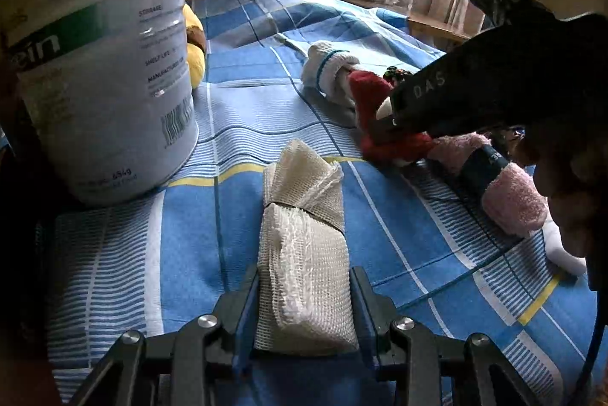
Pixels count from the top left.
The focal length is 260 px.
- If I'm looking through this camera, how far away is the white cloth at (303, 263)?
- Around 0.098 metres
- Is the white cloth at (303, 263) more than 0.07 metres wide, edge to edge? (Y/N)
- N
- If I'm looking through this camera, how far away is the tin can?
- Around 0.110 metres
